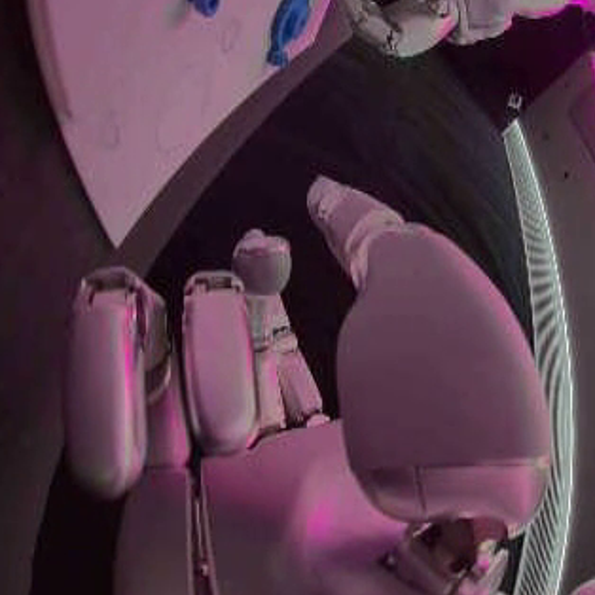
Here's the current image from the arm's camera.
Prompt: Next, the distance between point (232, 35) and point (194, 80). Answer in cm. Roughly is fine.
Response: 5

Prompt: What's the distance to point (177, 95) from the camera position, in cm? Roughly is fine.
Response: 15

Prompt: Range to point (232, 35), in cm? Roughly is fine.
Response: 16

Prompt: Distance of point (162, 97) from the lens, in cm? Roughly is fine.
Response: 14

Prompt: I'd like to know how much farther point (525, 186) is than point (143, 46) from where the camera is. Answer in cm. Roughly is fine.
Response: 184

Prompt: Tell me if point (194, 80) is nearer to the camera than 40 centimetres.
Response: Yep.

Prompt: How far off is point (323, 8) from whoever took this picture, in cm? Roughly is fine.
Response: 28

